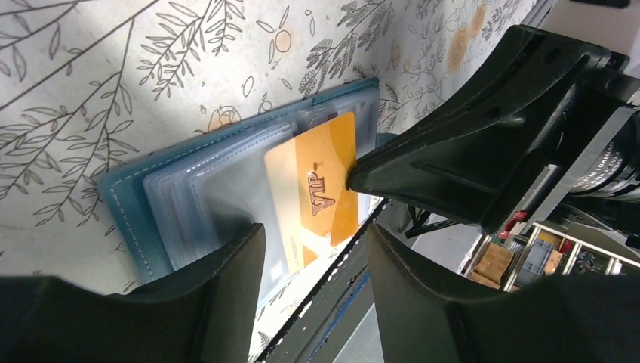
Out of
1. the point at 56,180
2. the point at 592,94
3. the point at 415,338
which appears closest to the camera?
the point at 415,338

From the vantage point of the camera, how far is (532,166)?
160 mm

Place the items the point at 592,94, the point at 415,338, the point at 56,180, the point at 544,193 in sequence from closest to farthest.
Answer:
the point at 415,338 < the point at 56,180 < the point at 592,94 < the point at 544,193

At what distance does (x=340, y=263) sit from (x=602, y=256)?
4.430m

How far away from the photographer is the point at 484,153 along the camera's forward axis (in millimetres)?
176

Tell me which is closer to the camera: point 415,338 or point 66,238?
point 415,338

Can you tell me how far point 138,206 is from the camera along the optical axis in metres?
0.113

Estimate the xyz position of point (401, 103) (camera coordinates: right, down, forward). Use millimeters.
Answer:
(59, -60, 242)

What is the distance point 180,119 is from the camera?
0.388ft

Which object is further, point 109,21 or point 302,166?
point 302,166

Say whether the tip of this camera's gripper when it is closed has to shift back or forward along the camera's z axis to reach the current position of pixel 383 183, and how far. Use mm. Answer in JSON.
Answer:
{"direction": "forward", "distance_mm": 34}

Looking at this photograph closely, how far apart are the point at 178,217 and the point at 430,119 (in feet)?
0.447

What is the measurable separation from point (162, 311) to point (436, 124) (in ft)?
0.519

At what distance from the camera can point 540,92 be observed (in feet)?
0.468

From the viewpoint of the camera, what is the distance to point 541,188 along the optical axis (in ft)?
0.540

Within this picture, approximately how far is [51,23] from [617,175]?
24.9cm

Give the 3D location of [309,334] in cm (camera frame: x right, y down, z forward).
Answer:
(-1.0, 12.4, 26.9)

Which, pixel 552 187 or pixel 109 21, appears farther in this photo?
pixel 552 187

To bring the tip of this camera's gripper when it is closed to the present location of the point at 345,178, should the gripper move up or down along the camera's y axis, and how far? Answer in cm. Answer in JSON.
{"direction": "up", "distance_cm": 2.2}

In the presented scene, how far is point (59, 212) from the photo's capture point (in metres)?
0.100

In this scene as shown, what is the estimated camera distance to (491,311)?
46mm

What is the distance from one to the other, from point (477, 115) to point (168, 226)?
149 millimetres

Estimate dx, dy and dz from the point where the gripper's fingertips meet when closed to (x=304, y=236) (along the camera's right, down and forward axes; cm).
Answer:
(-0.7, 1.0, 3.2)

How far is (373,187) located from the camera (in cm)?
18.4

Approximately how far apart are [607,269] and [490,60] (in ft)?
14.465

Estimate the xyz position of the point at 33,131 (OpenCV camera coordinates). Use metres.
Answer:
(-0.079, -0.014, 0.088)

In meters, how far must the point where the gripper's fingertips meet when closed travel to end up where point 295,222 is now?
0.025
